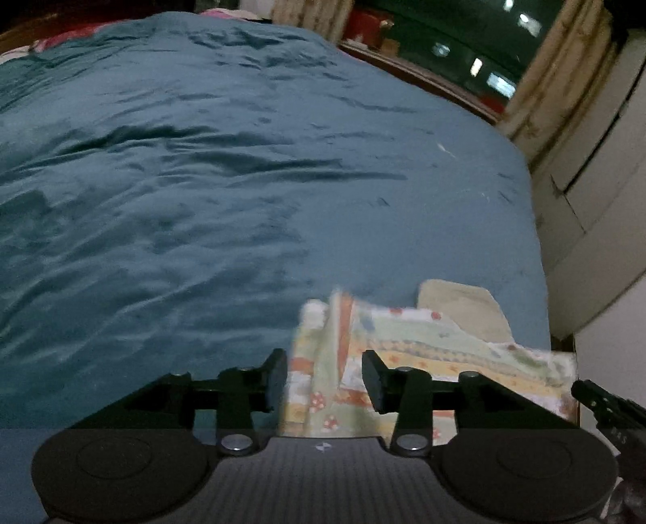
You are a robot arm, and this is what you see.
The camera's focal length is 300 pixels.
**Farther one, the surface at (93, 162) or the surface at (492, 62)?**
the surface at (492, 62)

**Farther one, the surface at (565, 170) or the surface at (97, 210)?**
the surface at (565, 170)

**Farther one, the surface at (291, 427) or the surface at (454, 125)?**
the surface at (454, 125)

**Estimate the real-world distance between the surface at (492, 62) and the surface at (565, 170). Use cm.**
132.6 cm

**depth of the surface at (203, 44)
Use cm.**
80.0 cm

